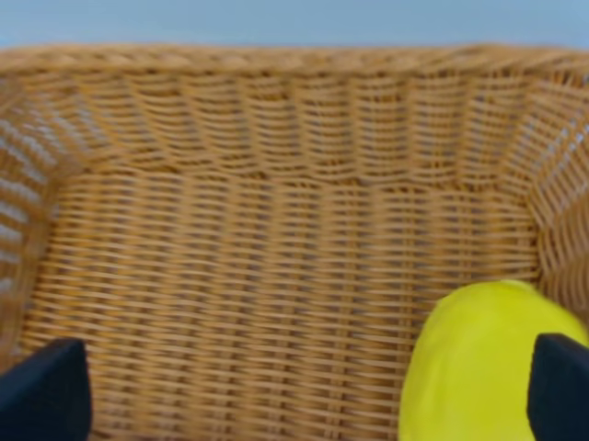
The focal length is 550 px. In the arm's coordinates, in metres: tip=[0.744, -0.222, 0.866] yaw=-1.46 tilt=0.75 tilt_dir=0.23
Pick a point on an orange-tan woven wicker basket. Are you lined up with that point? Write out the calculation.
Orange-tan woven wicker basket: at (248, 220)
Where the gripper would land, going straight down: (336, 397)
Error right in the picture: about -0.040 m
Error up in the picture: about 0.083 m
Picture right, in the arm's axes = (cos(yaw), sin(yaw)) = (cos(-1.46), sin(-1.46)) = (0.111, -0.994)
Picture up, in the arm's axes = (-sin(yaw), cos(yaw)) = (0.994, 0.111)
Move = error right * picture right + error up * picture up = -0.040 * (0.111, -0.994) + 0.083 * (0.994, 0.111) = (0.078, 0.049) m
Target = tip + move = (0.744, -0.222) + (0.078, 0.049) = (0.822, -0.173) m
Length of the move = sqrt(0.078^2 + 0.049^2) = 0.092 m
Lined up (within 0.02 m)? 0.092 >= 0.02, so no
